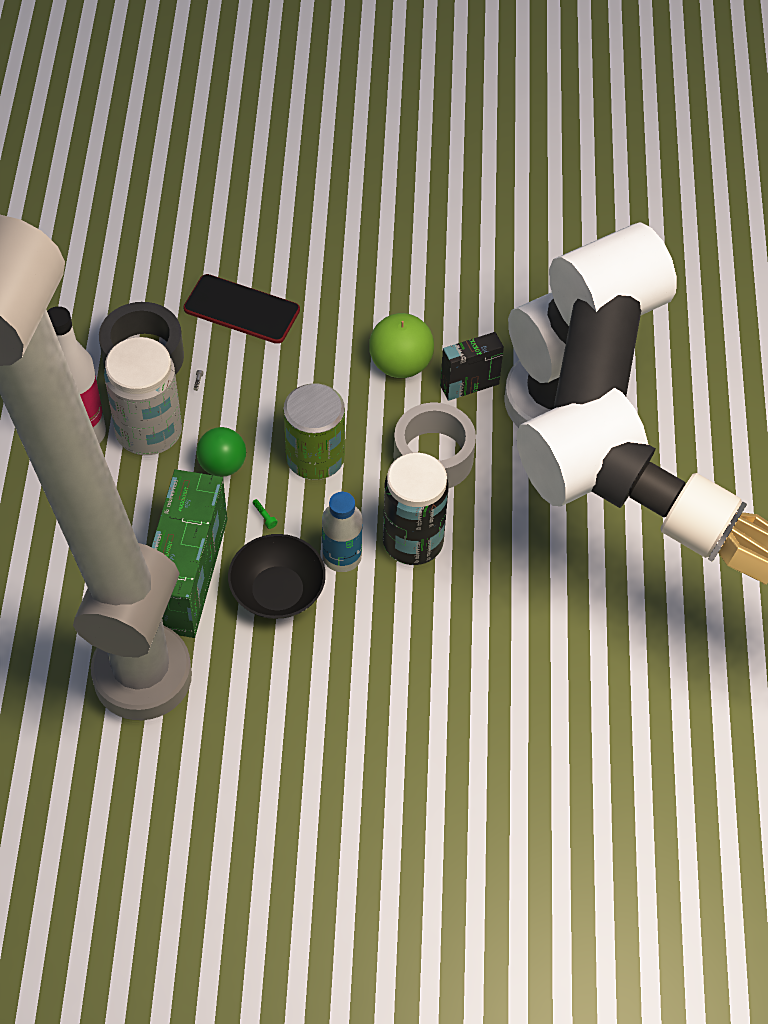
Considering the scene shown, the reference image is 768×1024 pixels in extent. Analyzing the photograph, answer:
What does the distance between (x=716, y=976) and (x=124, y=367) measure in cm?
97.4

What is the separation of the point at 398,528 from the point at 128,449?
37.8 centimetres

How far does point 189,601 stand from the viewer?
2016 millimetres

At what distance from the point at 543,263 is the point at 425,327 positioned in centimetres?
24.4

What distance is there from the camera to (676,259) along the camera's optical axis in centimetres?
242.1

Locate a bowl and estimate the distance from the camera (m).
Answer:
(276, 576), 2.134 m

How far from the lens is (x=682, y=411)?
228.3 cm

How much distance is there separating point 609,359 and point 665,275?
0.13m

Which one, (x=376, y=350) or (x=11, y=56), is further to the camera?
(x=11, y=56)

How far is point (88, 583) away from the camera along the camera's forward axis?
1.83 metres

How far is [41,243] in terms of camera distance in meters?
1.49

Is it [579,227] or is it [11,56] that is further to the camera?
[11,56]

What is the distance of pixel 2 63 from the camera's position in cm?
260.1

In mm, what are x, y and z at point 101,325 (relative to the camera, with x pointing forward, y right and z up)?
(2280, -364, 240)

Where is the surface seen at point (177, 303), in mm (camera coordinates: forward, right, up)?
(2363, -276, 279)

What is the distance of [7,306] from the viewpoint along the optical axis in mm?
1451

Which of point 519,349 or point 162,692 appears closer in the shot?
point 162,692

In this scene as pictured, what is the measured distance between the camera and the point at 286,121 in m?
2.55
